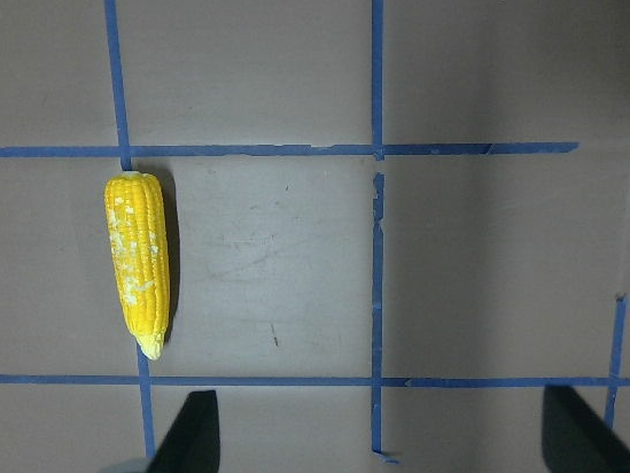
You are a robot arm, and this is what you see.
Q1. With respect to the gripper, is the corn at (133,202) located on the left or on the right? Answer in a sentence.
A1. In the photo, the corn at (133,202) is found to the left of the gripper.

Q2. How much does the wrist need to advance for the fingertips to be even with the corn at (133,202)? Answer in a sentence.
A2. Along the tool axis, the corn at (133,202) sits beyond the tool tip by 30.1 cm.

Q3. Which direction along the image's vertical axis must the gripper shift to point at the corn at (133,202)? Answer in a sentence.
A3. For pointing at the corn at (133,202), the required shift in the wrist image is up.

